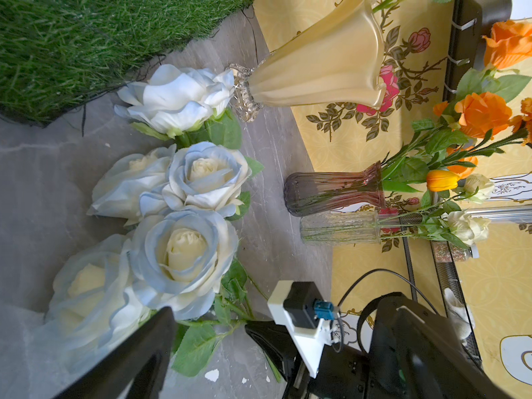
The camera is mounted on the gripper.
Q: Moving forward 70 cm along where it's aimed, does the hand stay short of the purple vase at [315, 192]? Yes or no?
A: no
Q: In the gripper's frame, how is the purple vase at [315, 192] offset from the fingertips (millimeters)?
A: right: 80 mm, down: 137 mm, forward: 390 mm
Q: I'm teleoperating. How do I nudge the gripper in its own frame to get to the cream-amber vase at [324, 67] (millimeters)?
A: right: 58 mm, up: 95 mm, forward: 271 mm
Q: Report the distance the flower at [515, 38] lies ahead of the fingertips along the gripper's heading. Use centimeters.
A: 29.3 cm
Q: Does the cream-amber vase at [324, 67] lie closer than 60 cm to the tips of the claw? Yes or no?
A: yes
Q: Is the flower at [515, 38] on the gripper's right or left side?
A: right
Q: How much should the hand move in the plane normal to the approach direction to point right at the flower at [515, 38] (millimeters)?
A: right: 316 mm, up: 128 mm
